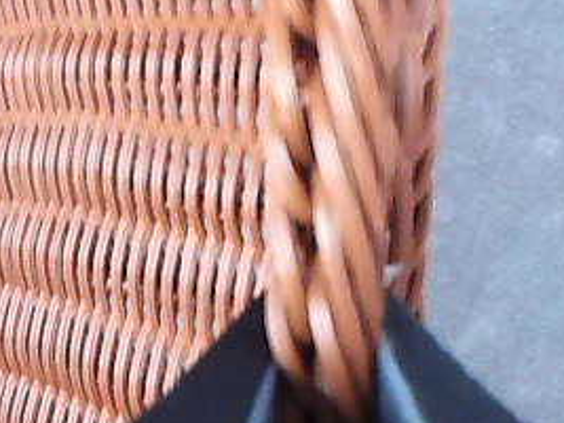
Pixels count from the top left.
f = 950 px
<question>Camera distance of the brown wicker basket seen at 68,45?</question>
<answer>Around 9.3in.</answer>
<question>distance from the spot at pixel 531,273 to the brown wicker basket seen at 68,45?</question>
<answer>It comes to 9.3in.</answer>
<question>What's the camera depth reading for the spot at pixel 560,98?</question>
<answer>I'd estimate 16.5in.</answer>
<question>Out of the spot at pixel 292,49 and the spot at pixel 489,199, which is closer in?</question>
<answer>The spot at pixel 292,49 is nearer the lens.</answer>
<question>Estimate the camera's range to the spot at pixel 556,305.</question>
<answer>Roughly 15.4in from the viewpoint.</answer>
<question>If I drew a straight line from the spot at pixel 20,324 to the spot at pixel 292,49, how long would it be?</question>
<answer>Looks like 6.0in.</answer>
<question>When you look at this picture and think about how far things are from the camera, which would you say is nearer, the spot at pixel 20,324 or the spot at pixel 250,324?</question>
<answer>The spot at pixel 250,324 is in front.</answer>
